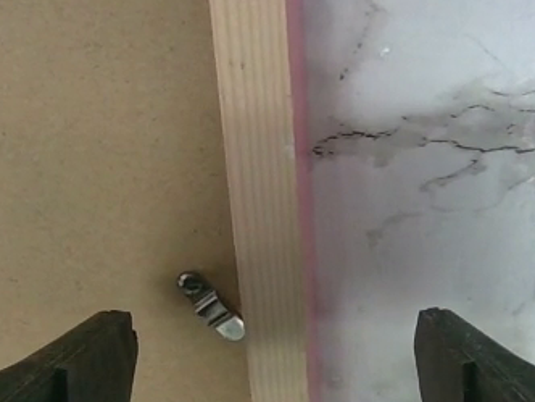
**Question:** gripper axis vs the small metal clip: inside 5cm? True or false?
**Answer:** True

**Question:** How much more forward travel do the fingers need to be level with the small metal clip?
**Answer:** Moving straight along its axis, the tool tip reaches the level of the small metal clip after 1.6cm.

